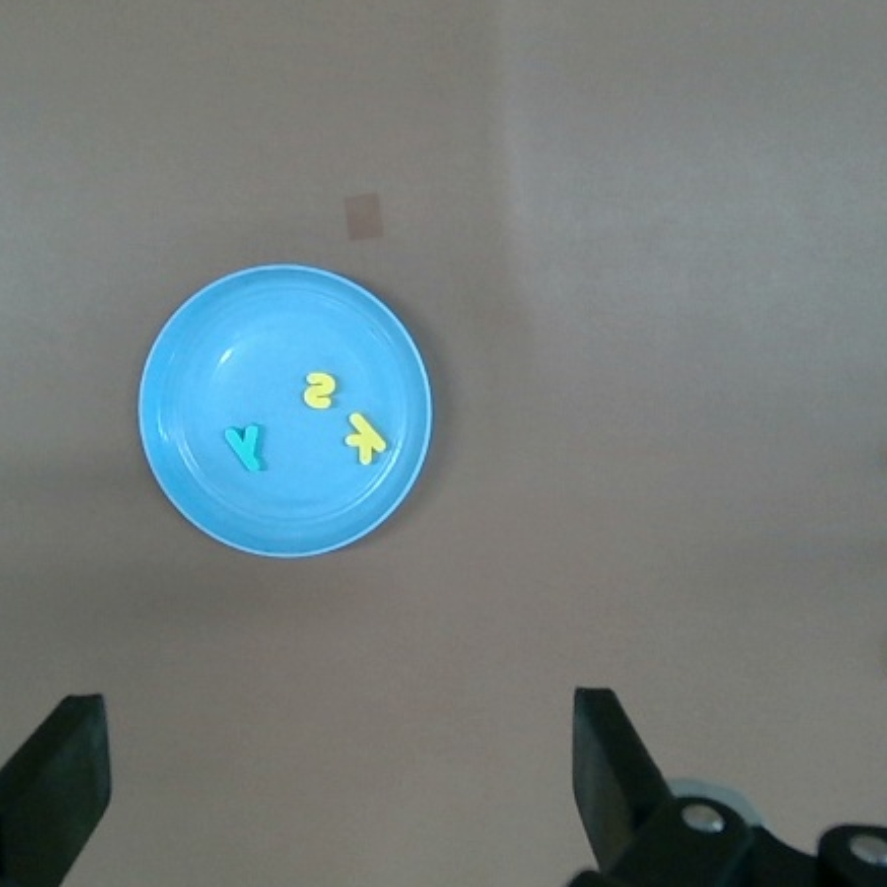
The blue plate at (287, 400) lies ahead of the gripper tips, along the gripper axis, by 38.8 centimetres.
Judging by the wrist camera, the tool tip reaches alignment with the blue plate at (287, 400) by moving up.
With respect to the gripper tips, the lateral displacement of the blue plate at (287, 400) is 6.5 centimetres left.
